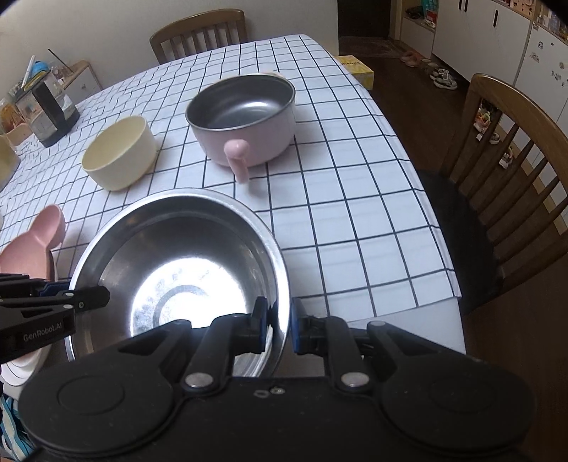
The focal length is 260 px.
Prompt: Is the spot at pixel 61,271 nearer the camera than the spot at pixel 382,76, or is it the reverse?
Response: The spot at pixel 61,271.

Prompt: In this image, is the spot at pixel 355,75 over 500 mm away from the camera?
Response: Yes.

Prompt: Which of the spot at pixel 314,270 and the spot at pixel 389,149 is at the front, depth-wise?
Response: The spot at pixel 314,270.

Prompt: What's the z-distance of the spot at pixel 97,55 from the camera? Report lengths in millimeters.
Response: 863 mm.

Prompt: Compute the depth of the spot at pixel 319,229 in camera coordinates. Report lengths in millimeters.
Response: 253 mm.

Prompt: If you stretched a string from the spot at pixel 382,76 straight to the spot at pixel 355,75, how long would it be? Report lengths in millimeters.
Response: 1044 mm.

